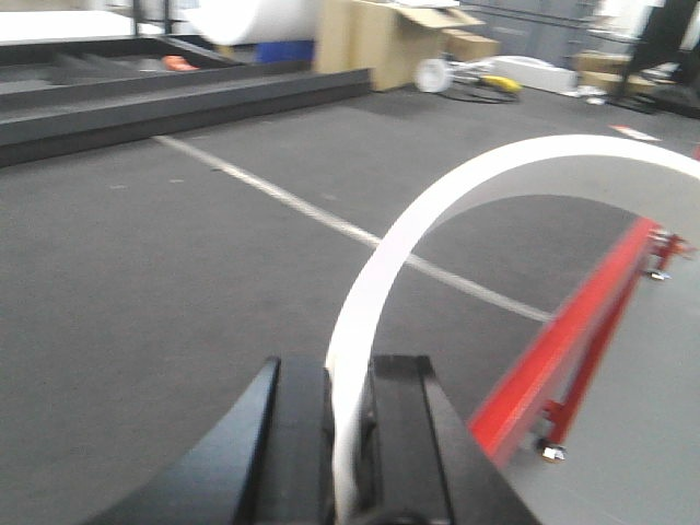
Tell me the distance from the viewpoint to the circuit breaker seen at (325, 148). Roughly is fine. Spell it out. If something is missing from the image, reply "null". null
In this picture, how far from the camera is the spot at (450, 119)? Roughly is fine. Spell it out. One hundred fifty-three centimetres
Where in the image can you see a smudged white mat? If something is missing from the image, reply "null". null
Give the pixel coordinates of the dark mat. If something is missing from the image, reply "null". (164, 273)
